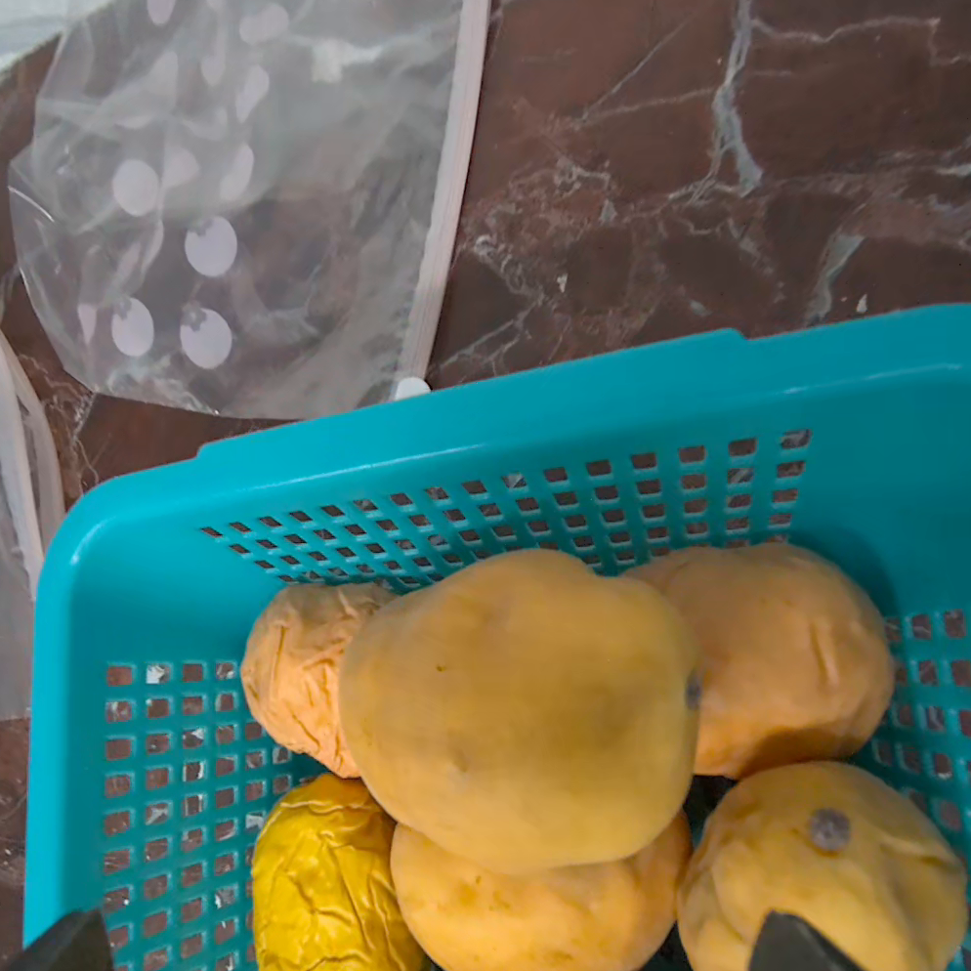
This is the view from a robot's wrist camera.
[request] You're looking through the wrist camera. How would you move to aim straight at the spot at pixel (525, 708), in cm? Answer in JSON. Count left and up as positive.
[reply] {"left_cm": -2.0, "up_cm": 0.1}
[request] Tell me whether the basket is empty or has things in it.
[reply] The basket has several round yellow and orange items in it.
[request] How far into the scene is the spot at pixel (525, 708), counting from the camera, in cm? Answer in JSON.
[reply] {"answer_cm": 13.9}
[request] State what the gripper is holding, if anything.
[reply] The gripper doesn't appear to be holding anything.
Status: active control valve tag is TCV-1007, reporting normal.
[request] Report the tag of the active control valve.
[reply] The active control valve tag is TCV-1007.
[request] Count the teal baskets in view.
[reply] There is one teal basket.
